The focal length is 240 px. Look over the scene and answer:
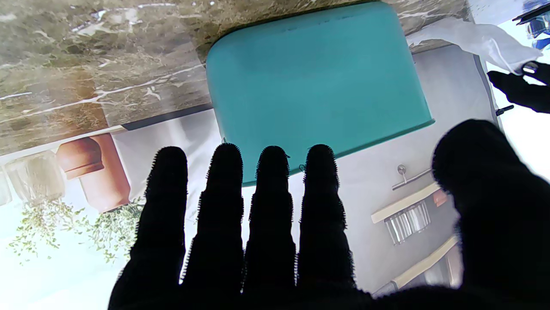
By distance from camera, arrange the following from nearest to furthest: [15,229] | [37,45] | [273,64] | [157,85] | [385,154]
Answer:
[37,45] → [273,64] → [157,85] → [15,229] → [385,154]

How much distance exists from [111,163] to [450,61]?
1.11m

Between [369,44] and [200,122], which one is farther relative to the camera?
[200,122]

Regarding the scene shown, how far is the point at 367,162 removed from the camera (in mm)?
697

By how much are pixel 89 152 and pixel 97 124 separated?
0.400 feet

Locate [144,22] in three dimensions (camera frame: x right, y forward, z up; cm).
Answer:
(-9.0, 17.0, 9.6)

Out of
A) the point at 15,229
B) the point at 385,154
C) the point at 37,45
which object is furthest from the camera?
the point at 385,154

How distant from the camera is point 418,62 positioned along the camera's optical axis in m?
0.79

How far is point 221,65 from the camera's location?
8.93 inches

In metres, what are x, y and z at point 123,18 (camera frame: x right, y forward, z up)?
(-0.098, 0.159, 0.092)

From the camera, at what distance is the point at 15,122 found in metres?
0.28

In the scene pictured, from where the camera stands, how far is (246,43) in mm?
219

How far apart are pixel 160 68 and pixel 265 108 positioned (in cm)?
13.2

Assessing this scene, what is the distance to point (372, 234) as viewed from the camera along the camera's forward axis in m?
0.68

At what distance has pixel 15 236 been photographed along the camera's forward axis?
42.7 centimetres

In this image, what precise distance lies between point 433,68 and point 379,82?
0.77m

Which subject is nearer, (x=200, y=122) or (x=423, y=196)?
(x=200, y=122)

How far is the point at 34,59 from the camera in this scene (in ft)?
0.56

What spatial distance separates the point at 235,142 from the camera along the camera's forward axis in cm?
22.9

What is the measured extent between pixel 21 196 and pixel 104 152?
156 millimetres

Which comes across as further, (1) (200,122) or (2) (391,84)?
(1) (200,122)

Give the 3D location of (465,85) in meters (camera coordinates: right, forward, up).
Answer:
(0.738, 0.863, 0.255)

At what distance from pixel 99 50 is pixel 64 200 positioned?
420mm
